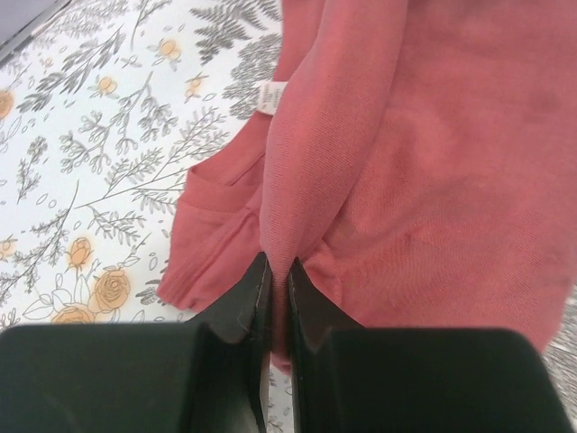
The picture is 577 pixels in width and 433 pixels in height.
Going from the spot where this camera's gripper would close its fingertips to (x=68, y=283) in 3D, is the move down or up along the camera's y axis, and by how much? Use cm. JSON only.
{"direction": "down", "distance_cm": 2.7}

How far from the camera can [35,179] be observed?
27.2 centimetres

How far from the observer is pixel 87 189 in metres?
0.26

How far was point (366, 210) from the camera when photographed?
0.16 meters

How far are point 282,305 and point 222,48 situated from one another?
0.21 meters

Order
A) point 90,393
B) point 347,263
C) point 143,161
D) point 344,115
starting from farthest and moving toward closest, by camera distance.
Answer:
point 143,161 > point 347,263 > point 344,115 > point 90,393

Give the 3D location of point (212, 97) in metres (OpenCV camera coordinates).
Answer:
(-0.049, -0.087, 0.251)

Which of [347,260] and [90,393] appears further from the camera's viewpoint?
[347,260]

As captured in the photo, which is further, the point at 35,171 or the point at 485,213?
the point at 35,171

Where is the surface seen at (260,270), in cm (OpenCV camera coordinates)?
(-0.7, 1.7, 12.1)

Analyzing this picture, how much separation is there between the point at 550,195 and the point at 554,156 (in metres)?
0.02

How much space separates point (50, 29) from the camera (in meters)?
0.30

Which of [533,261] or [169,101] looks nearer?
[533,261]

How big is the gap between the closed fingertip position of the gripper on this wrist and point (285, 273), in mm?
20

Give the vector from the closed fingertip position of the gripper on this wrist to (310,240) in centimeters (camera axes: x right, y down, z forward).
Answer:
(1.4, -0.9, 0.2)

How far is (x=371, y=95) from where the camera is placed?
0.14 m

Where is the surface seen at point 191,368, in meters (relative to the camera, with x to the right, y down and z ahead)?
(-0.010, 0.017, 0.040)

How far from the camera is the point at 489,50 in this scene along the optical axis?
0.560 ft

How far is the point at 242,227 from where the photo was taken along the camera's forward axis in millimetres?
209

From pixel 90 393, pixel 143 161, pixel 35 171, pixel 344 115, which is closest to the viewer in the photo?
pixel 90 393

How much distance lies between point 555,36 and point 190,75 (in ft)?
0.72

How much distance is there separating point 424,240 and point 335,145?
0.197 ft

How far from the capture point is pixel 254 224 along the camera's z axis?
20.7 centimetres

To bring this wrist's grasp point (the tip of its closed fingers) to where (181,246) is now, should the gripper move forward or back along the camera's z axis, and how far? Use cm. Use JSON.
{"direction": "forward", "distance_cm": 7.1}

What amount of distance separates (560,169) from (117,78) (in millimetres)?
293

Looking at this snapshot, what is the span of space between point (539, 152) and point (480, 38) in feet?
0.21

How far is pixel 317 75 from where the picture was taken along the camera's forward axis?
13.9 centimetres
